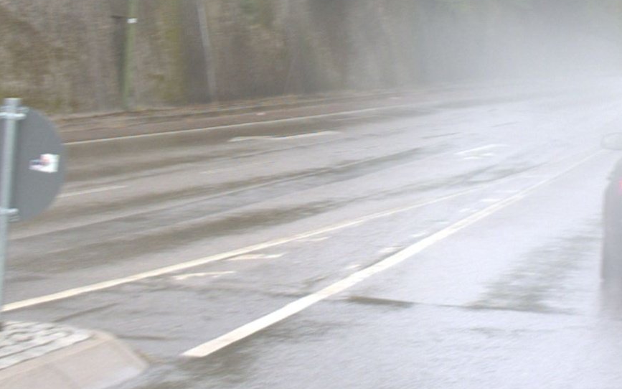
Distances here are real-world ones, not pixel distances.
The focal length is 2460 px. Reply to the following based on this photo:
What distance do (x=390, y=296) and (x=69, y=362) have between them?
5075mm

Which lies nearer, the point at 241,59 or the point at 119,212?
the point at 119,212

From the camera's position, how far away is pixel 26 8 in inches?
1416

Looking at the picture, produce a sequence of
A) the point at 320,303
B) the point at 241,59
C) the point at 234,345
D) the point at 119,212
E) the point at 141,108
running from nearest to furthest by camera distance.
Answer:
the point at 234,345 < the point at 320,303 < the point at 119,212 < the point at 141,108 < the point at 241,59

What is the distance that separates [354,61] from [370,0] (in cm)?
271

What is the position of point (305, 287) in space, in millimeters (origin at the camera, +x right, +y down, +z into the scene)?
(-34, 634, 16913)

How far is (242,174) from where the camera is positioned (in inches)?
1117

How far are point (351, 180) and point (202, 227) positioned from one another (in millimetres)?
7776

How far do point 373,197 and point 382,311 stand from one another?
10301 mm

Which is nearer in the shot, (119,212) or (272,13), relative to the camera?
(119,212)

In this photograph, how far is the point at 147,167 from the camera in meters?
28.6

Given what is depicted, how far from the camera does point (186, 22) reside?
42.8 m

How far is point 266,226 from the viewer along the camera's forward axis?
21565 mm

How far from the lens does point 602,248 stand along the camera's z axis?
17.8 metres

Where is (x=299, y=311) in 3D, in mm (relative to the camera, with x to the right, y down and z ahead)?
(-74, 724, 15460)

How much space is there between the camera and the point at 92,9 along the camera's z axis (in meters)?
38.6

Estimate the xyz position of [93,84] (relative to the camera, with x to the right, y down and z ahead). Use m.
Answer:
(-3.37, -1.70, 38.07)

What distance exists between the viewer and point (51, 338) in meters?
12.1

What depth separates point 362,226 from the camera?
22.1 metres

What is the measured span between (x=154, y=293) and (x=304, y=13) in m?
34.5

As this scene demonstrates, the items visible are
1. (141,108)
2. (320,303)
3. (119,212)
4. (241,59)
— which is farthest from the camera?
(241,59)

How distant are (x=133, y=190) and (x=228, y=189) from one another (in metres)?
1.15

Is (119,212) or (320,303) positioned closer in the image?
(320,303)
